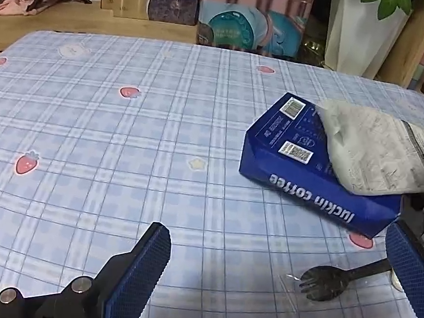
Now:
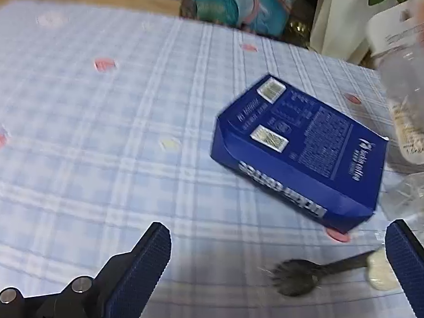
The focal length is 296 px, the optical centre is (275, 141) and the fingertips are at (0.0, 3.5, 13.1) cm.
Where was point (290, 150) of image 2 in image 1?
[316, 161]
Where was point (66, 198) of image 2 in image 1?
[100, 216]
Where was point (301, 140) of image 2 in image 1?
[325, 152]
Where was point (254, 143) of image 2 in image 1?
[281, 156]
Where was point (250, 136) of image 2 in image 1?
[278, 150]
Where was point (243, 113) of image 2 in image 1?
[269, 129]
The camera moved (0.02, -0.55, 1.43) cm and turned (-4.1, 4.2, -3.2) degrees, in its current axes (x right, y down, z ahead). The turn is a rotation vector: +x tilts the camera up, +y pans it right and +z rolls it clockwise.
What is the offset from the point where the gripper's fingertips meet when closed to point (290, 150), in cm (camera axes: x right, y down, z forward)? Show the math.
In image 1: (316, 161)
Lens distortion: small
Corrected for the turn = (316, 161) rotated by (4.1, -4.2, 3.2) degrees = (293, 141)
Disparity in y = 141 - 150 = -9 px, too small to triangulate
Estimated depth: about 24.4 cm
Right of the camera = (x - centre x) * depth / focal length = (290 - 275) * 24.4 / 296 = 1.2 cm
Down from the camera = (y - centre y) * depth / focal length = (150 - 141) * 24.4 / 296 = 0.7 cm
From the fingertips = (right, down, depth) - fingertips = (1.2, 0.7, 24.4) - (0.0, 3.5, 13.1) = (1.2, -2.8, 11.3) cm
Between the fingers? no
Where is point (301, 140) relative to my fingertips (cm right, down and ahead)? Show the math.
In image 1: (325, 152)
Lens distortion: small
Corrected for the turn = (325, 152) rotated by (4.1, -4.2, 3.2) degrees = (303, 133)
Disparity in y = 133 - 140 = -7 px, too small to triangulate
Estimated depth: about 25.8 cm
Right of the camera = (x - centre x) * depth / focal length = (301 - 275) * 25.8 / 296 = 2.3 cm
Down from the camera = (y - centre y) * depth / focal length = (140 - 141) * 25.8 / 296 = -0.1 cm
From the fingertips = (right, down, depth) - fingertips = (2.3, -0.1, 25.8) - (0.0, 3.5, 13.1) = (2.3, -3.6, 12.7) cm
Between the fingers? no
